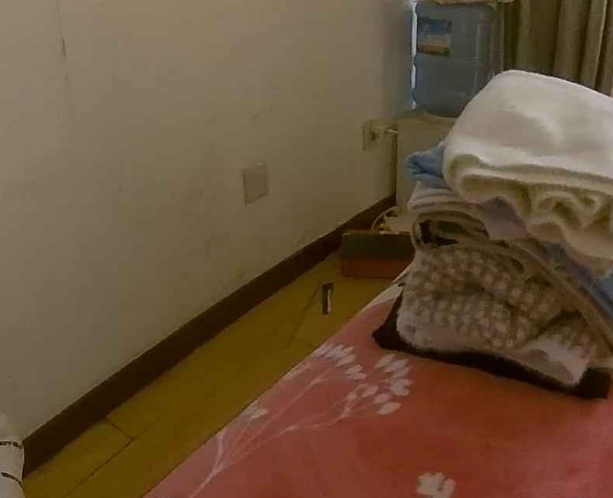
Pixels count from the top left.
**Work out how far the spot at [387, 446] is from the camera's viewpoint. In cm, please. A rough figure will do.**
~44 cm.

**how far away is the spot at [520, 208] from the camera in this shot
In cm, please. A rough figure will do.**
~50 cm.

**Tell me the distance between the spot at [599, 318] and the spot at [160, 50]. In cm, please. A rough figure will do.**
~117 cm.

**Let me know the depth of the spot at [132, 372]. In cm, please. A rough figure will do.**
~140 cm.

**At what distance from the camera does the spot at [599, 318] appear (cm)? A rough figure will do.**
~47 cm.

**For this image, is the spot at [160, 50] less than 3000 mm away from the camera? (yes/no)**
Yes.

